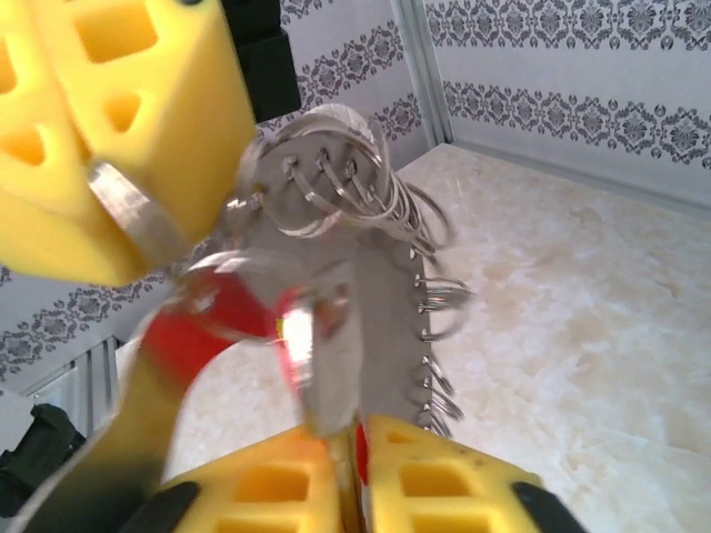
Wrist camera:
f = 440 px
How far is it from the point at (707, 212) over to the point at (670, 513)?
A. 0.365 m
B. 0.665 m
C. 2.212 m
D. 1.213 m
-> A
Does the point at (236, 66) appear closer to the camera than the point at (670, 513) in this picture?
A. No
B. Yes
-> B
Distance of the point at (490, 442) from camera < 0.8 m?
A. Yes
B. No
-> A
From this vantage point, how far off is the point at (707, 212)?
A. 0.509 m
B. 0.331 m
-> A
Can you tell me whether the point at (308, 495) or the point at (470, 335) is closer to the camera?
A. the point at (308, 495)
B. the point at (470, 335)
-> A
